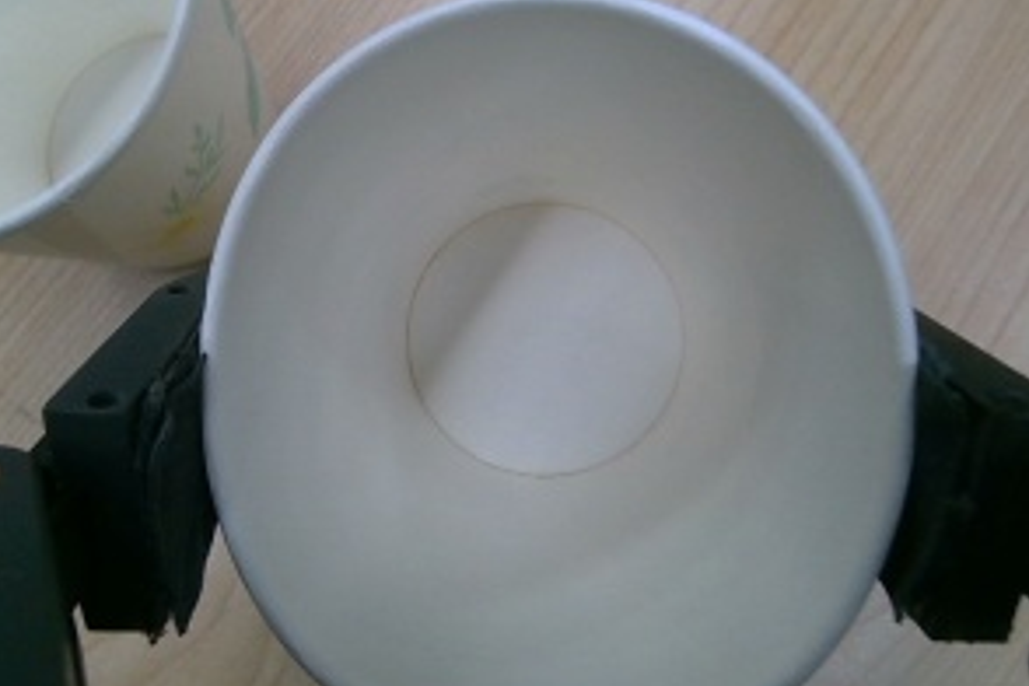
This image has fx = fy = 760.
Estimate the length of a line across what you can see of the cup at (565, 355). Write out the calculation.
True size: about 7.2 cm
Endpoints: (208, 355), (915, 355)
Apparent size = 915 - 208 = 707 px
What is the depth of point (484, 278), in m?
0.138
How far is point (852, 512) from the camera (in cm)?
7.8
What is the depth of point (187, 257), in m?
0.159
